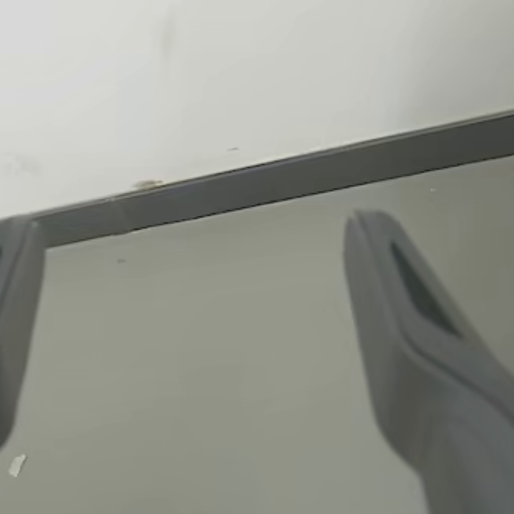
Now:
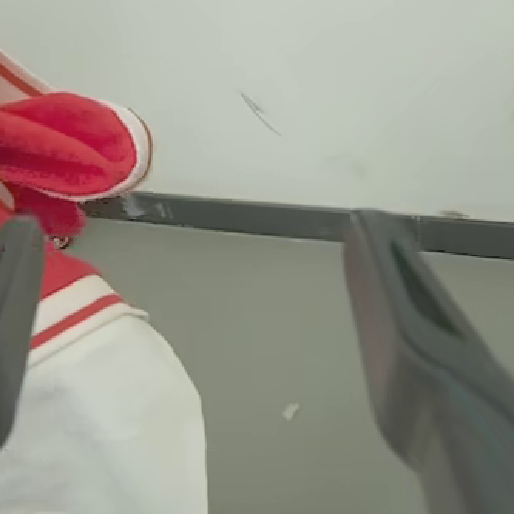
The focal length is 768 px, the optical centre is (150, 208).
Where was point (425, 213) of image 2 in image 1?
[118, 192]
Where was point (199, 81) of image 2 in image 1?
out of view
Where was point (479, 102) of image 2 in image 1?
[117, 58]
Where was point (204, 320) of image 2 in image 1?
out of view
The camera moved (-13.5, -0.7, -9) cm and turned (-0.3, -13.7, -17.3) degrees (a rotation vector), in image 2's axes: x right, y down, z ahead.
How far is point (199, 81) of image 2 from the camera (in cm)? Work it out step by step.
Match in image 1: out of view, so can't triangulate
Depth ≈ 77.2 cm
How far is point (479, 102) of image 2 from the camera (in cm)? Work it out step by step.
Match in image 1: (117, 58)
Lens distortion: small
Without the rotation = (117, 58) rotated by (0.3, 13.7, 17.3) degrees = (348, 75)
Disparity in x = 348 - 479 = -131 px
Pixels from centre = 348 - 150 = 198 px
Depth = (focal length * move right - pixels from centre * move ahead) / disparity = (768 * (-13.5) - 198 * (-9)) / (-131) = (-10368 - (-1782)) / (-131) = -8586 / (-131) = 65.5 cm
